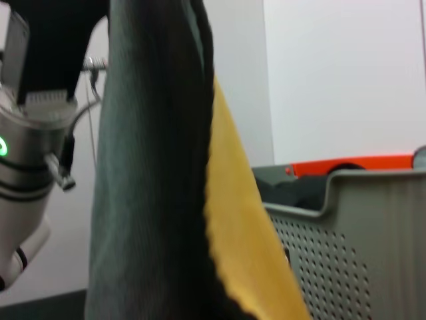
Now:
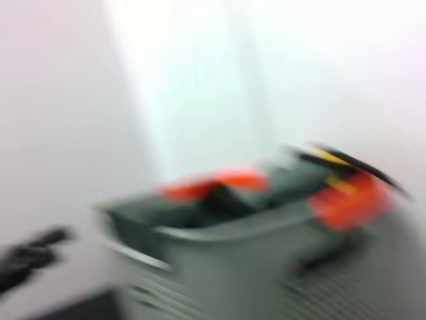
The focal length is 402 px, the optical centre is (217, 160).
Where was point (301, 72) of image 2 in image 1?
out of view
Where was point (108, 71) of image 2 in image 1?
[265, 61]
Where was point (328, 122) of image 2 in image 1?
out of view
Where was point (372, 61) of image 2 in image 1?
out of view
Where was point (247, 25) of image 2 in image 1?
out of view
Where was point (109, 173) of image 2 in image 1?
[253, 161]
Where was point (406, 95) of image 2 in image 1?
out of view
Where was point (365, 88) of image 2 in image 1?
out of view
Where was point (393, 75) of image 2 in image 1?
out of view
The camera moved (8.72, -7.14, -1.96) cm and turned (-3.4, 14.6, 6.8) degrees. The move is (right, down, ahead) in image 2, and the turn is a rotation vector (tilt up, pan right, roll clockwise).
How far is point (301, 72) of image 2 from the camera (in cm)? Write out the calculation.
Same point in image 1: out of view, so can't triangulate
Estimated depth ≈ 59.5 cm
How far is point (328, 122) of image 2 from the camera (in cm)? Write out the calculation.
Same point in image 1: out of view, so can't triangulate
Estimated depth ≈ 57.9 cm
